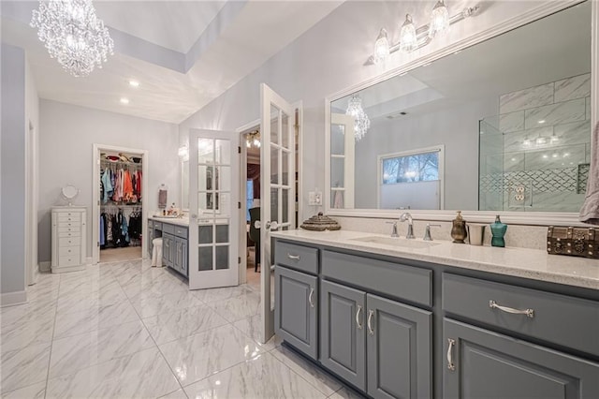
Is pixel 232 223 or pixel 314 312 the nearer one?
pixel 314 312

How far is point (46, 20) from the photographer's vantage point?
237cm

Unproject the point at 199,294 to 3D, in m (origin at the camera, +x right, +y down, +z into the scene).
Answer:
(-1.23, 1.17, 3.27)

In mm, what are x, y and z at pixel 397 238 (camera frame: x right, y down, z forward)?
(675, 268, 1827)

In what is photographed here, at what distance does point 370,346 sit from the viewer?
1.40 metres

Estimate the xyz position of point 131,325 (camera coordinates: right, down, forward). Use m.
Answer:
(-1.54, 1.15, 2.42)

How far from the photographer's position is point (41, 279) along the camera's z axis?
12.7 feet

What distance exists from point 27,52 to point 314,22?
3.40 m

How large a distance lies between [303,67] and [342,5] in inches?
24.7

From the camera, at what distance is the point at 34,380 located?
167 centimetres

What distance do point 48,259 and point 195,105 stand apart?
354 centimetres

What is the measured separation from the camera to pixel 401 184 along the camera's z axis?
1.95 m

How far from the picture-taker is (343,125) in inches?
92.4

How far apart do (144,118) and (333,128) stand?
15.7 ft

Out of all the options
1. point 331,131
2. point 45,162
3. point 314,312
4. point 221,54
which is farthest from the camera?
point 45,162

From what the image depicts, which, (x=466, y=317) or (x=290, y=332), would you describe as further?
(x=290, y=332)

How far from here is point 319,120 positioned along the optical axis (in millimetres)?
2527

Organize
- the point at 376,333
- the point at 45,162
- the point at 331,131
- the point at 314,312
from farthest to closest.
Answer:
1. the point at 45,162
2. the point at 331,131
3. the point at 314,312
4. the point at 376,333

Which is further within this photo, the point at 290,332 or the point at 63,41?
the point at 63,41

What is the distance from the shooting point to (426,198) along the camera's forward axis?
5.94 ft

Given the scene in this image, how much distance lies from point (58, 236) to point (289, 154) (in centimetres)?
425

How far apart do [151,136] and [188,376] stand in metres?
5.16

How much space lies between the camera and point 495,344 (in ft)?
3.25
